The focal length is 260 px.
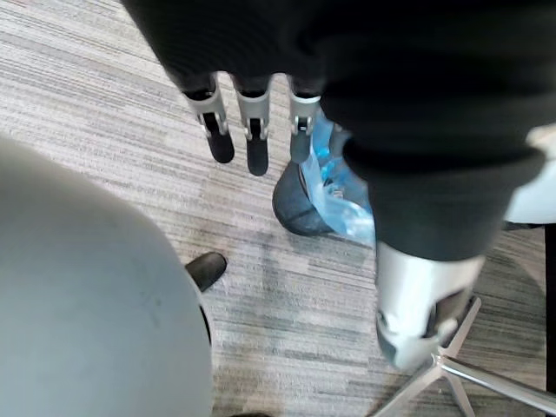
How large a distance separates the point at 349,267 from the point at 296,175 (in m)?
0.298

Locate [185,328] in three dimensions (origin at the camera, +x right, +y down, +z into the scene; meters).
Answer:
(-0.053, 0.060, 0.139)

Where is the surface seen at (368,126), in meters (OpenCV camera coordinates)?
(0.016, -0.017, 0.050)

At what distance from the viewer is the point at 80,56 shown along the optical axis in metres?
0.555

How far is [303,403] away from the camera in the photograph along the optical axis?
56.0 centimetres

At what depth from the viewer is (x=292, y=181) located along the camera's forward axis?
503 mm

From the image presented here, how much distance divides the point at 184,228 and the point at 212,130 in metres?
0.438

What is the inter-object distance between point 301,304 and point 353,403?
0.248m

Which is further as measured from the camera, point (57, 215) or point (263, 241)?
point (263, 241)

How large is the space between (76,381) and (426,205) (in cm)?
11.7

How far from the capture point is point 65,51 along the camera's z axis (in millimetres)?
548

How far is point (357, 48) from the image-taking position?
4.5cm

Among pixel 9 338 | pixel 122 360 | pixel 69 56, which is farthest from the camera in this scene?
pixel 69 56

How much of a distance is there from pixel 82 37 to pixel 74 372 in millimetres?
747

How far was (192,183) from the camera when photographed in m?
0.573

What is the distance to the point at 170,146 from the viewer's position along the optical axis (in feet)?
1.889

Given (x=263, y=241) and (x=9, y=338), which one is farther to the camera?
(x=263, y=241)

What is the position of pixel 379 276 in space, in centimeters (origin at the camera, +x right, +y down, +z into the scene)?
(2.6, 1.7, 7.5)

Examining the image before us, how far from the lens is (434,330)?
0.080m

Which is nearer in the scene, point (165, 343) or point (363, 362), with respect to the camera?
point (165, 343)

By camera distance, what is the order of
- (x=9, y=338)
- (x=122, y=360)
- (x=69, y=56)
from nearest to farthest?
(x=9, y=338) → (x=122, y=360) → (x=69, y=56)

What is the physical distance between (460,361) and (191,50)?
2.440 ft

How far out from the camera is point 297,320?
23.07 inches
